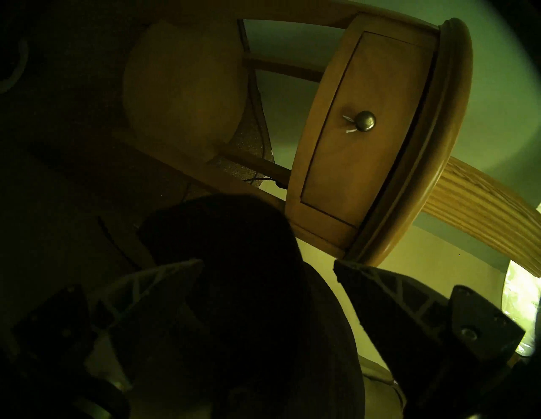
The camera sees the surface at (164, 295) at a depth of 78 mm.
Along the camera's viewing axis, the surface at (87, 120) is 371 mm out.
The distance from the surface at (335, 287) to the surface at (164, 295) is 1139 mm.
